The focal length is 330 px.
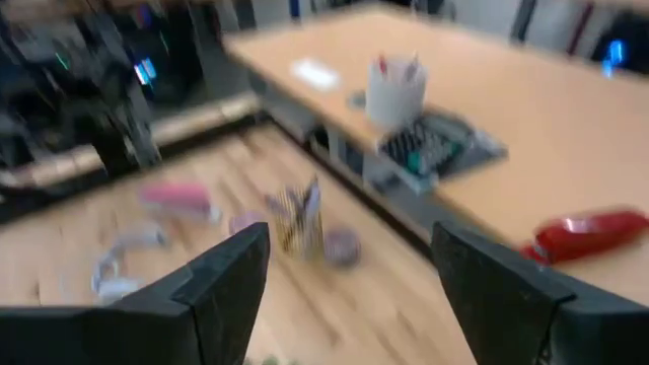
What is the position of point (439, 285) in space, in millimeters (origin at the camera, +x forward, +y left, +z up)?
(474, -166, -148)

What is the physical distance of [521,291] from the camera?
6.6 cm

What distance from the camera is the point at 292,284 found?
490mm

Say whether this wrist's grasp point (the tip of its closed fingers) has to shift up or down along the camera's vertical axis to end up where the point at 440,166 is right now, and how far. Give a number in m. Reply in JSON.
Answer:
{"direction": "up", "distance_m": 0.045}

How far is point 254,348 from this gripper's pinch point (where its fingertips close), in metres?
0.378

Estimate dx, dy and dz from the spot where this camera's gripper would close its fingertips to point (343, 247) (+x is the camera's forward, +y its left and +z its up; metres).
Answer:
(0.402, -0.019, -0.083)

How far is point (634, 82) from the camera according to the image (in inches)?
30.48

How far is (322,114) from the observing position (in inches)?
29.37

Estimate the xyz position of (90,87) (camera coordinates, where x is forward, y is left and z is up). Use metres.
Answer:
(0.571, 0.406, 0.164)

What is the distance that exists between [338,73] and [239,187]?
42.5 cm

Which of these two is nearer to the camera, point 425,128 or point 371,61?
point 425,128

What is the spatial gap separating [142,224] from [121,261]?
79mm

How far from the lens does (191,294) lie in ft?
0.201

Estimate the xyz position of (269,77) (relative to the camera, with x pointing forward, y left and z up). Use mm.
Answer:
(892, 148, 282)

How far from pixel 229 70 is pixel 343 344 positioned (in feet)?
9.251

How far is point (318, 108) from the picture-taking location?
2.488ft

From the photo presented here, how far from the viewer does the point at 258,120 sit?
83.6cm

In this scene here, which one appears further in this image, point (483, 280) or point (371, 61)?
point (371, 61)

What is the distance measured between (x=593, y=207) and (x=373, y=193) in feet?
1.115

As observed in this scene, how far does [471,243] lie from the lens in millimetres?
85

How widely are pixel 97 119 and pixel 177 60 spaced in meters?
2.404

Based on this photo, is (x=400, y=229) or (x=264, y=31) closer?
(x=400, y=229)

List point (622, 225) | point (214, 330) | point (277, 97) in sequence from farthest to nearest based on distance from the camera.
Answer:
point (277, 97) → point (622, 225) → point (214, 330)

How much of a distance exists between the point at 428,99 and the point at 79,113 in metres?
0.674

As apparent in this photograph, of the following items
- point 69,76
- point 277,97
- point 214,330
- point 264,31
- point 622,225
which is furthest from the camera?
point 264,31

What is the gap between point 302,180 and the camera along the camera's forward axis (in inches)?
26.66

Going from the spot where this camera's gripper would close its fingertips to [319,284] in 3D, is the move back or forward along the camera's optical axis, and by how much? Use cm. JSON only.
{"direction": "forward", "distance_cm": 37.8}
